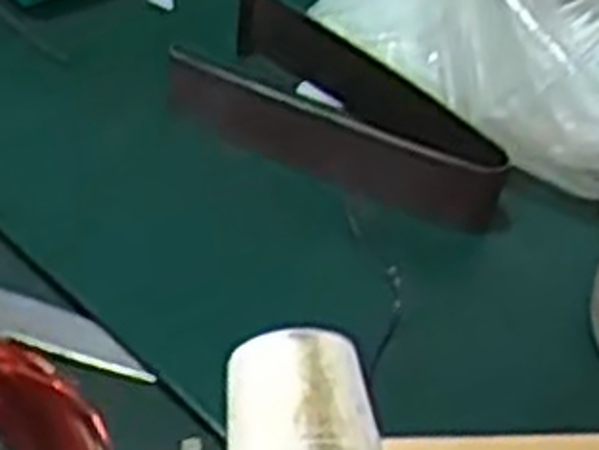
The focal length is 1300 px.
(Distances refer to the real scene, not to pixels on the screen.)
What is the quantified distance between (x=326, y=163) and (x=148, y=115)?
82 millimetres

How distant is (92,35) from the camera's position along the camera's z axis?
553 mm

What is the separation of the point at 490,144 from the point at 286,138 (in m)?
0.076

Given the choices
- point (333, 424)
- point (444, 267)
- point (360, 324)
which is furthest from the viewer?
point (444, 267)

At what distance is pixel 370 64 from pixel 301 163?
6.5cm

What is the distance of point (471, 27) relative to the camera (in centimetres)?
50.9

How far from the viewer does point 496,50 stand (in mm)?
501

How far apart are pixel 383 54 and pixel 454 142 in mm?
52

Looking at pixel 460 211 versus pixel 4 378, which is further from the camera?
pixel 460 211

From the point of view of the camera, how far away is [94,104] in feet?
1.728

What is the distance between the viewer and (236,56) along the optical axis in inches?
21.89

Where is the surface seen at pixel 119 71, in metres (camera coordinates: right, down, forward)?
(-0.074, -0.063, 0.533)

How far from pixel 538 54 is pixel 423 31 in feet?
0.181

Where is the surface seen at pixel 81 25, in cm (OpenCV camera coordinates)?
(-9.5, -8.6, 55.8)

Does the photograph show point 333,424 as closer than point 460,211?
Yes

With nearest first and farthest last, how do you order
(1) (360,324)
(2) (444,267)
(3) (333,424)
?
1. (3) (333,424)
2. (1) (360,324)
3. (2) (444,267)

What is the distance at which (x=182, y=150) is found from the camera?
1.695ft

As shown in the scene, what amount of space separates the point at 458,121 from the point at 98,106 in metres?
0.145

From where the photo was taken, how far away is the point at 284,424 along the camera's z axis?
0.376m

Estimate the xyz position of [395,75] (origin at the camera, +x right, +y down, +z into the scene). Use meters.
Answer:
(0.038, -0.060, 0.528)

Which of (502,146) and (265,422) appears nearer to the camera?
(265,422)

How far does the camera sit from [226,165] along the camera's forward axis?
20.07 inches

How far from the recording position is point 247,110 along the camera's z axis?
50.4 cm
